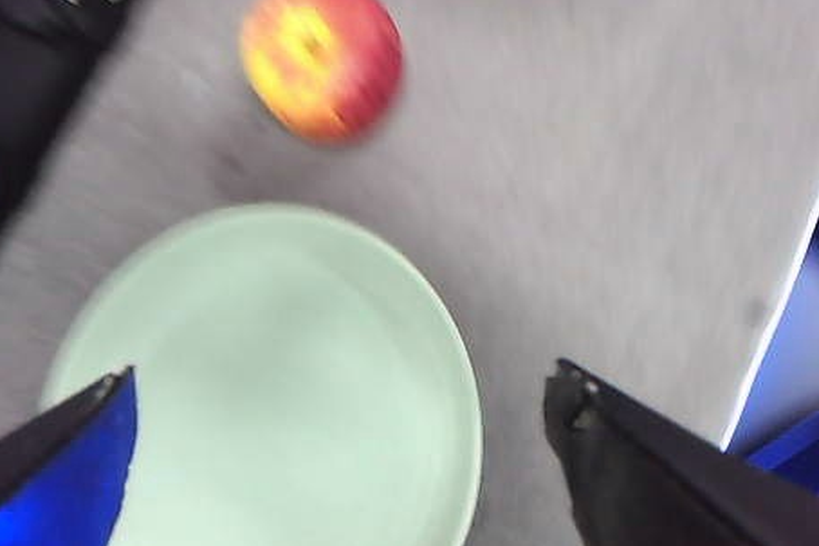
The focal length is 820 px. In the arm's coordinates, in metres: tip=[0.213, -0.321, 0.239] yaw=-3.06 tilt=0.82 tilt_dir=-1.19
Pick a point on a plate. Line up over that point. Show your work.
Plate: pixel (276, 422)
Spot straight below the gripper: (520, 512)
Error right in the image ~ -0.105 m
Error up in the image ~ 0.041 m
Image right, in the arm's axes = (cos(yaw), sin(yaw)) = (cos(-3.06), sin(-3.06)) = (-0.997, -0.082)
Image up, in the arm's axes = (-sin(yaw), cos(yaw)) = (0.082, -0.997)
Move = error right * image right + error up * image up = -0.105 * (-0.997, -0.082) + 0.041 * (0.082, -0.997) = (0.108, -0.032) m
Goal = tip + move = (0.213, -0.321) + (0.108, -0.032) = (0.321, -0.353) m
Distance to move = sqrt(0.108**2 + (-0.032)**2) = 0.113 m
Lined up already (within 0.02 m)? 0.113 >= 0.02, so no
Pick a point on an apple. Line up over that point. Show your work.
Apple: pixel (322, 53)
Spot straight below the gripper: (520, 512)
Error right in the image ~ -0.060 m
Error up in the image ~ 0.187 m
Image right, in the arm's axes = (cos(yaw), sin(yaw)) = (cos(-3.06), sin(-3.06)) = (-0.997, -0.082)
Image up, in the arm's axes = (-sin(yaw), cos(yaw)) = (0.082, -0.997)
Move = error right * image right + error up * image up = -0.060 * (-0.997, -0.082) + 0.187 * (0.082, -0.997) = (0.075, -0.182) m
Goal = tip + move = (0.213, -0.321) + (0.075, -0.182) = (0.288, -0.503) m
Distance to move = sqrt(0.075**2 + (-0.182)**2) = 0.197 m
Lined up already (within 0.02 m)? 0.197 >= 0.02, so no
